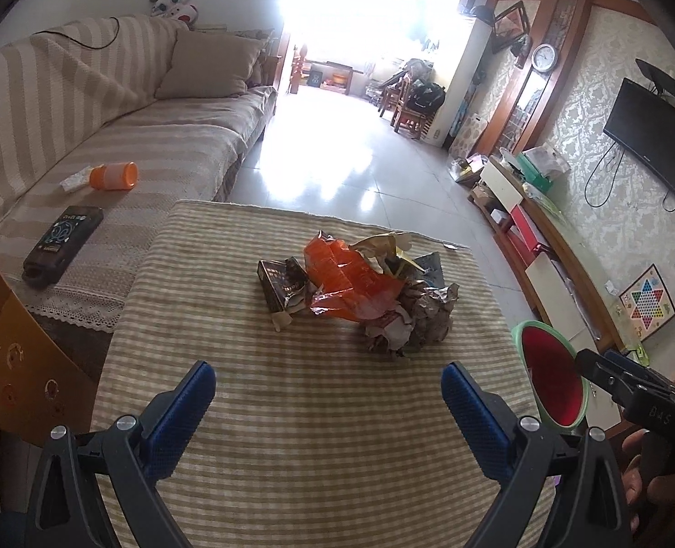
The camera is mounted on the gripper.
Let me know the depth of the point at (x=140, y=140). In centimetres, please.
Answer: Approximately 62.7 centimetres
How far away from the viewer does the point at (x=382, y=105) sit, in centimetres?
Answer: Approximately 307.2 centimetres
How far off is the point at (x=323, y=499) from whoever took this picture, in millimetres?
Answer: Approximately 180 millimetres
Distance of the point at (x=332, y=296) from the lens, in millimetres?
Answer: Approximately 242 millimetres
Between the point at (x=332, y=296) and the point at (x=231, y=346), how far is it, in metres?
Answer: Approximately 0.114 metres
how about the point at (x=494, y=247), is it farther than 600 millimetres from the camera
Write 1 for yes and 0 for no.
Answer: 1
